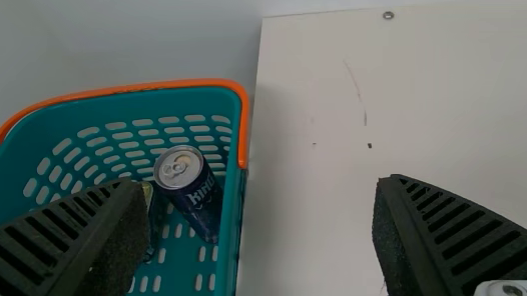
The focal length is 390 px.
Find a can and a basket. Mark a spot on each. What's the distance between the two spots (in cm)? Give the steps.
Can: at (184, 178), depth ≈ 40.3 cm
Basket: at (69, 143), depth ≈ 47.7 cm
Offset in the image plane ≈ 16.6 cm
Depth offset = 47.7 − 40.3 = 7.4 cm
Straight-line distance = √(offset in the image plane² + depth offset²) = √(16.6² + 7.4²) = 18.2 cm
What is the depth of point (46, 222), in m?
0.091
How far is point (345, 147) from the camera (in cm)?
41.1
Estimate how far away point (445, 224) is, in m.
0.093
